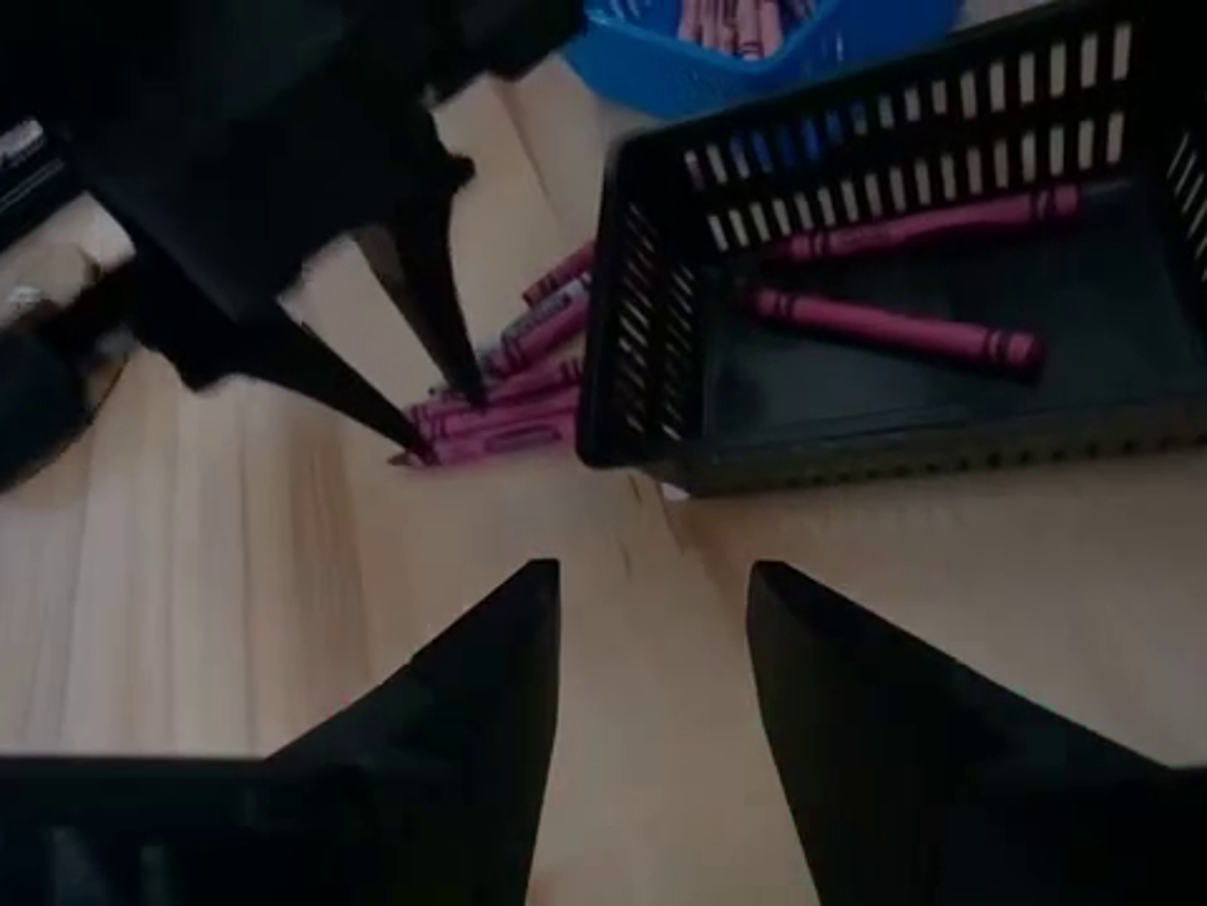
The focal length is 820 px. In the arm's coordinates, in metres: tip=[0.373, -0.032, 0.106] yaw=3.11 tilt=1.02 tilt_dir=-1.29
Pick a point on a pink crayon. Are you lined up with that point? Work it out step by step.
Pink crayon: pixel (971, 343)
Spot straight below the gripper: (840, 776)
Gap right in the picture ≈ 0.055 m
Gap up in the picture ≈ 0.103 m
Picture right, in the arm's axes = (cos(yaw), sin(yaw)) = (cos(3.11), sin(3.11)) = (-1.000, 0.032)
Picture up, in the arm's axes = (-sin(yaw), cos(yaw)) = (-0.032, -1.000)
Move = gap right × picture right + gap up × picture up = 0.055 × (-1.000, 0.032) + 0.103 × (-0.032, -1.000) = (-0.058, -0.101) m
Goal = tip + move = (0.373, -0.032) + (-0.058, -0.101) = (0.315, -0.133) m
Length of the move = √((-0.058)² + (-0.101)²) = 0.116 m
Lined up (within 0.02 m)? 0.116 ≥ 0.02, so no
